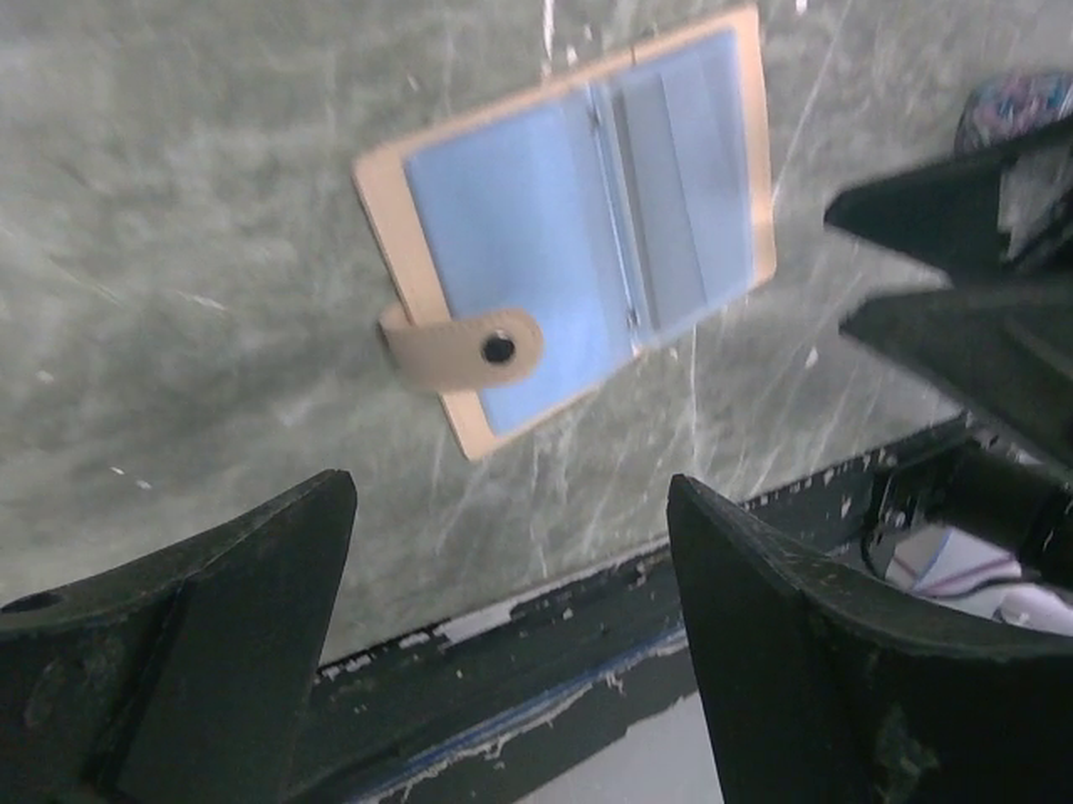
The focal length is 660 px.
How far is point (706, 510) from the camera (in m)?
0.132
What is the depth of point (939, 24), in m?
0.301
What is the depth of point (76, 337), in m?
0.152
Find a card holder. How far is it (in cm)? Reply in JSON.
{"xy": [564, 226], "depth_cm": 21.5}
